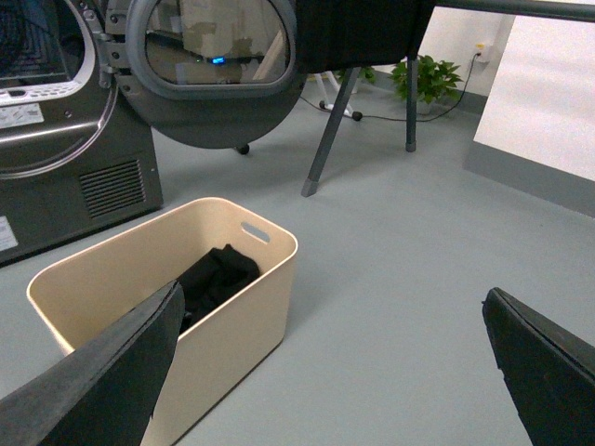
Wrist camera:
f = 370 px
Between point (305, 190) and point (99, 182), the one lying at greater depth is point (305, 190).
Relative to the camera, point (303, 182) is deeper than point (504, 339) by 1.336 m.
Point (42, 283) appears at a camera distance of 0.545 m.
